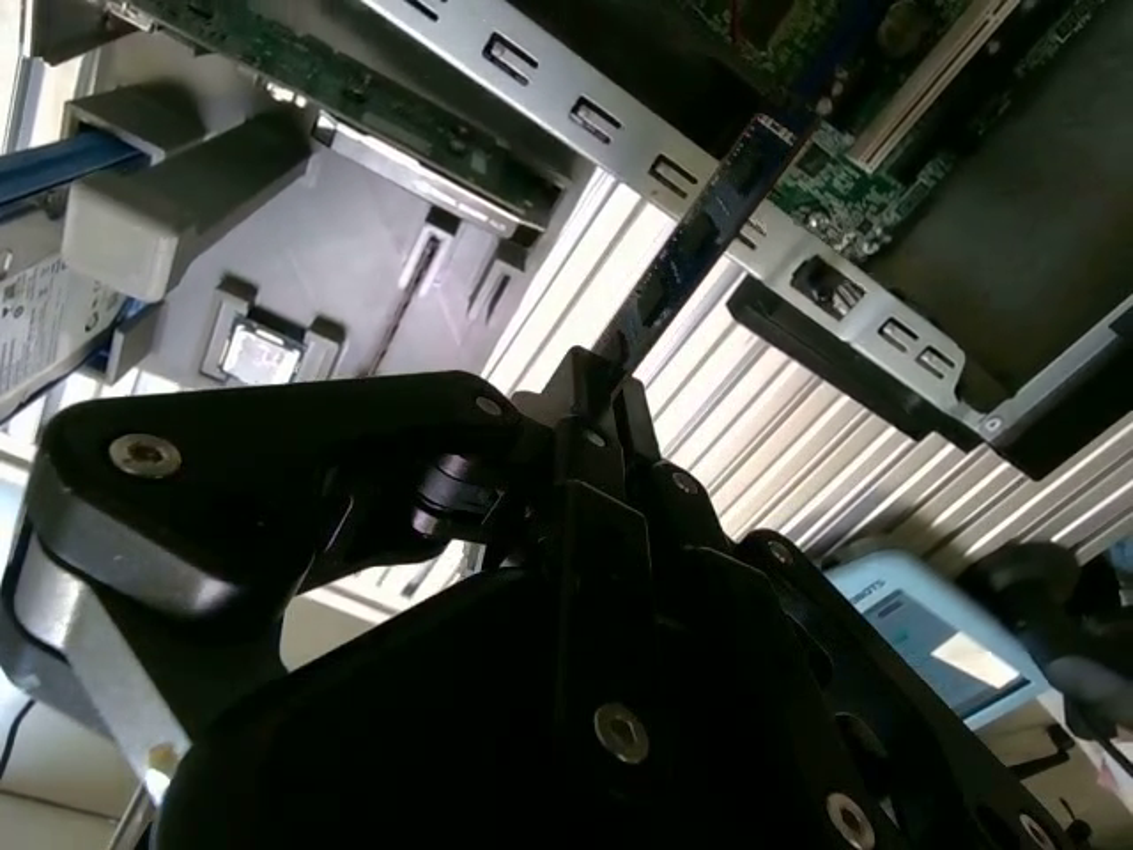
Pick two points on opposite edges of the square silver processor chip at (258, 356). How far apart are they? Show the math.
Actual size ~ 3.5 cm
Opposite edges: (227, 345), (295, 371)
Size in pixels = sqrt((295 - 227)**2 + (371 - 345)**2) = 73 px
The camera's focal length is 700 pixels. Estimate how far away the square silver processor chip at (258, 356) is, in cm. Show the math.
Depth = focal length * actual size / size in pixels = 700 * 3.5 / 73 = 33.6 cm
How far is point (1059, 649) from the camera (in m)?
0.432
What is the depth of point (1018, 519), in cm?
44.5
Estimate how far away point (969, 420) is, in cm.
20.8
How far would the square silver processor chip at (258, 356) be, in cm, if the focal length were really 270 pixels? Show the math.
Depth = focal length * actual size / size in pixels = 270 * 3.5 / 73 = 12.9 cm
